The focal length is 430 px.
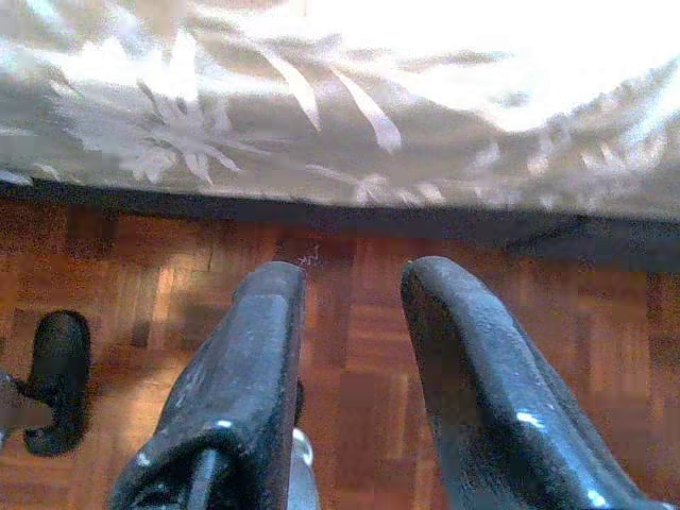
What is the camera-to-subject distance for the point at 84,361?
0.658 meters

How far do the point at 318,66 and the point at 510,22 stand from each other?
13.7 cm

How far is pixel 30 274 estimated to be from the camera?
0.679m

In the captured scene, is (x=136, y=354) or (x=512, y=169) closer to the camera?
(x=512, y=169)

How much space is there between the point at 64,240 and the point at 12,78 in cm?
46.0

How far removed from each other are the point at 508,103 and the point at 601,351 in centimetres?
62.8

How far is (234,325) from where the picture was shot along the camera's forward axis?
0.067 metres

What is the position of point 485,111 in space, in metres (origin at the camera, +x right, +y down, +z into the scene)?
(0.114, -0.111, 0.335)

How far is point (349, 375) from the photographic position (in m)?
0.700

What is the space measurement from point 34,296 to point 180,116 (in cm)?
52.2

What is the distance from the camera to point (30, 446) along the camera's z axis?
0.624 metres

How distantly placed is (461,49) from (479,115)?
0.188ft

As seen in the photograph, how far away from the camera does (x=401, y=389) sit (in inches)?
27.65

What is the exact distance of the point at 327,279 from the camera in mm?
713

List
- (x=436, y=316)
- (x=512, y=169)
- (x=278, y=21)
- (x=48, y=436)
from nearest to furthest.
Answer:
(x=436, y=316) → (x=278, y=21) → (x=512, y=169) → (x=48, y=436)

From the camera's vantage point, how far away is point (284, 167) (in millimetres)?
414

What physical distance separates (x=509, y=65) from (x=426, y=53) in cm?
6.2

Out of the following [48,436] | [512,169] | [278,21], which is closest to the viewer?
[278,21]

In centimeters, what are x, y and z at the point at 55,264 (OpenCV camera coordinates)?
(-45.6, 1.8, 68.3)

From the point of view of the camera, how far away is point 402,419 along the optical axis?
2.293 feet

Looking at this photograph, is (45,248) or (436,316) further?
(45,248)

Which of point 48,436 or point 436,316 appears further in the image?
point 48,436

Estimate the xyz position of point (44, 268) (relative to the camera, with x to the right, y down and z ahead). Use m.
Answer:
(-0.473, 0.025, 0.681)
